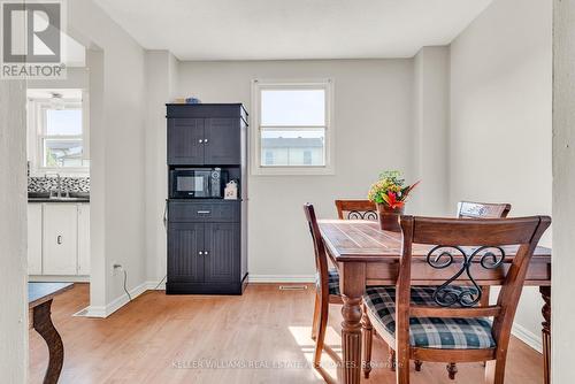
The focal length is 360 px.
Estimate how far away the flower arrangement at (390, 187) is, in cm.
218.6
